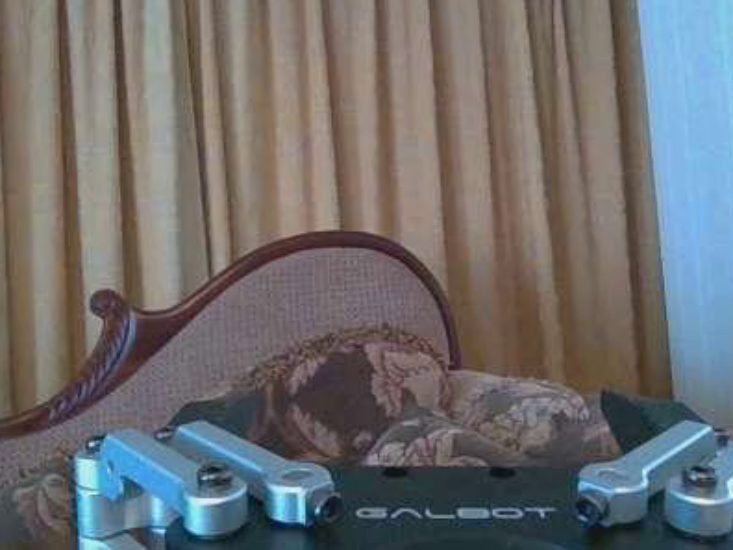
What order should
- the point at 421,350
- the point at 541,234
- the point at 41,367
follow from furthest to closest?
the point at 541,234, the point at 41,367, the point at 421,350

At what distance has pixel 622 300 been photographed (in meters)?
2.544

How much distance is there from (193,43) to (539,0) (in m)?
1.215

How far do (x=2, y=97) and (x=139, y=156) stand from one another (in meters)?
0.411

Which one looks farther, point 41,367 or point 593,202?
point 593,202

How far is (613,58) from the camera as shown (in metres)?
2.549

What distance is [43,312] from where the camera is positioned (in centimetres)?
209.9

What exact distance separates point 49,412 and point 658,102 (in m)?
1.795

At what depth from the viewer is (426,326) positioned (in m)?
1.743

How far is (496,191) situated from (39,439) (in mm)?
1579

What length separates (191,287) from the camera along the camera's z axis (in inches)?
84.87

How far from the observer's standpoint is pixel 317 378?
1445 mm

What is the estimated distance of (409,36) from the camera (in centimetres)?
239.0

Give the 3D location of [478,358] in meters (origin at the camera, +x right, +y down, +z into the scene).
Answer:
(0.372, 0.274, 2.404)

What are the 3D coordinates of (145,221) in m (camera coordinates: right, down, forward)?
(-0.641, -0.158, 2.129)

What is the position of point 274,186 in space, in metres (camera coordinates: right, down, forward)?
(-0.289, -0.284, 2.308)

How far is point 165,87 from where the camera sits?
2.138 m

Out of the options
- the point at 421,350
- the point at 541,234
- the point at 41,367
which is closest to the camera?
the point at 421,350

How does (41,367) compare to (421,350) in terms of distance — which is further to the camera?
(41,367)

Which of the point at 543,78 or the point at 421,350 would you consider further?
the point at 543,78

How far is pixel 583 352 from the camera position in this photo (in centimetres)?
252.1

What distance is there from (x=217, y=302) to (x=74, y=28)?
1030 mm

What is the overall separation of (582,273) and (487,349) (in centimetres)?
45.8
